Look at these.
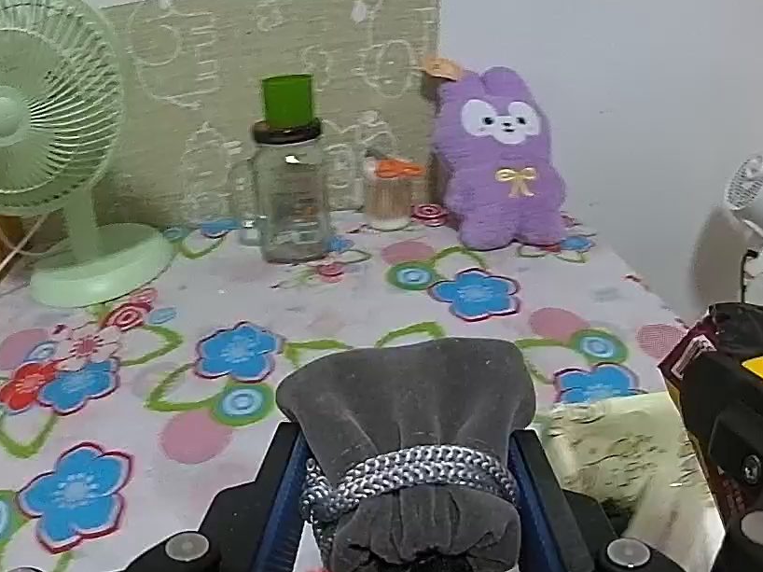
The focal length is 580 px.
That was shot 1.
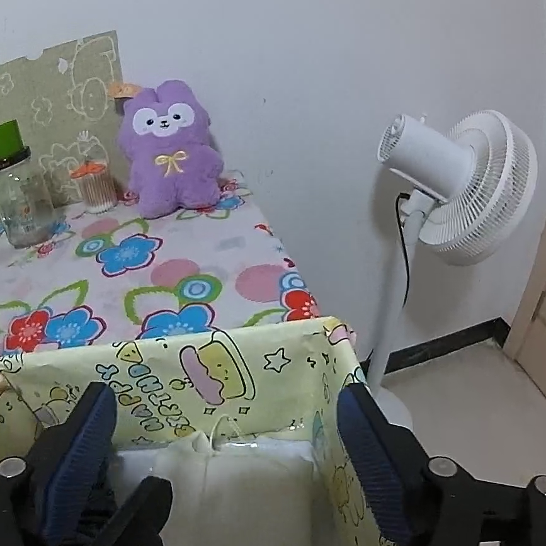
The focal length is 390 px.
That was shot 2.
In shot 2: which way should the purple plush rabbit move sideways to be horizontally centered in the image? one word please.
right

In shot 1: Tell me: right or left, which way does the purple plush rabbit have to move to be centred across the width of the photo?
left

